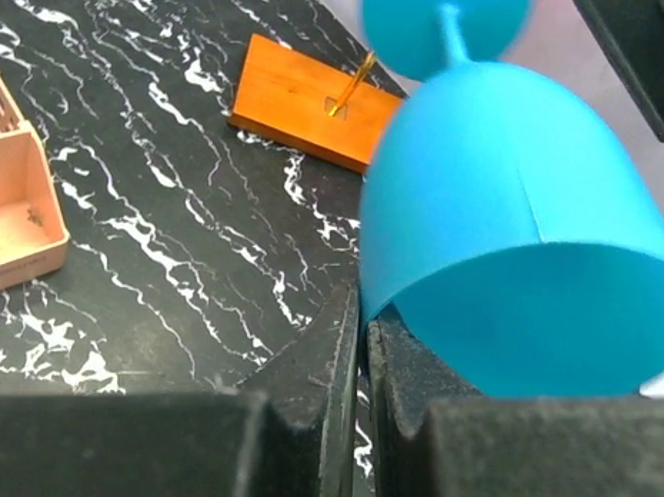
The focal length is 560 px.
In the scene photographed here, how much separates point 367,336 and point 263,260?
39.8 centimetres

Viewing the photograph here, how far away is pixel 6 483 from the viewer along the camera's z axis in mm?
32

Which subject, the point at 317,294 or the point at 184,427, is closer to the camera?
the point at 184,427

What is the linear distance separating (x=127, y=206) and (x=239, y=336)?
141mm

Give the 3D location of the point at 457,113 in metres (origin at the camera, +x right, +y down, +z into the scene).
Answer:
(0.031, -0.033, 0.134)

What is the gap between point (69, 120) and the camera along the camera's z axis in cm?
48.0

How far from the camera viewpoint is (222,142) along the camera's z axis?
54.1cm

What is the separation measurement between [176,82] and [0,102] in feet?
0.614

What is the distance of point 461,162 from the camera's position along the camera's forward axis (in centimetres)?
12.2

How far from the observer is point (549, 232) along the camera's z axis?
0.103 m

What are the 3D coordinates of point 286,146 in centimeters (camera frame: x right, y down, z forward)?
(-4.6, -10.5, 57.4)

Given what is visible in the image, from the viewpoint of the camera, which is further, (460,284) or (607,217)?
(460,284)

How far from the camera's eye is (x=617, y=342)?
0.475 feet

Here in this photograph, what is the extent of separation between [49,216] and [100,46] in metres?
0.209

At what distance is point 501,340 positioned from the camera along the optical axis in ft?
0.515

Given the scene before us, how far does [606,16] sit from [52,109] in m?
0.439

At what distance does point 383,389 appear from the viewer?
0.081 m

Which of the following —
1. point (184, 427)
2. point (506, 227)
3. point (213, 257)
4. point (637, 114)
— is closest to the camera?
point (184, 427)

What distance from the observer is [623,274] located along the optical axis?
5.55 inches

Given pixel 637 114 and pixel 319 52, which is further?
pixel 319 52

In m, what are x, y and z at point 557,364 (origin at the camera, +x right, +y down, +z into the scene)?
(0.063, 0.032, 0.153)

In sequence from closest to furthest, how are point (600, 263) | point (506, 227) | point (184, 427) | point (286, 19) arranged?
1. point (184, 427)
2. point (506, 227)
3. point (600, 263)
4. point (286, 19)

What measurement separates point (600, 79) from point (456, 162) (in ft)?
1.862
